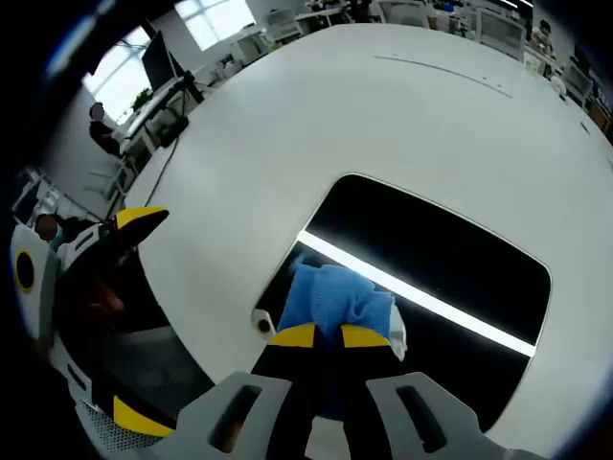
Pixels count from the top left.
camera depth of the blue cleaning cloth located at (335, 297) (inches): 4.3
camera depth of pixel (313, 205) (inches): 7.1
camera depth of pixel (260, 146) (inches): 9.5
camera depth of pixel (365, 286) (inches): 4.6
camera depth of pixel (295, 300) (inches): 4.8
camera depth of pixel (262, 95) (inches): 12.5
